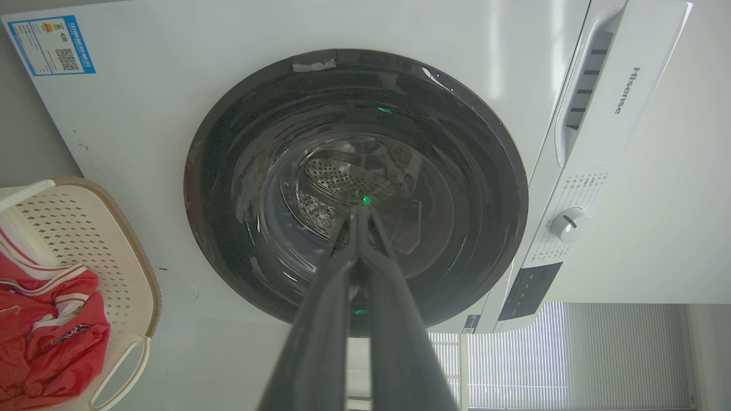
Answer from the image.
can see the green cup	No.
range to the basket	40.6 centimeters.
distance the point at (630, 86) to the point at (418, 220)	33.0 centimeters.
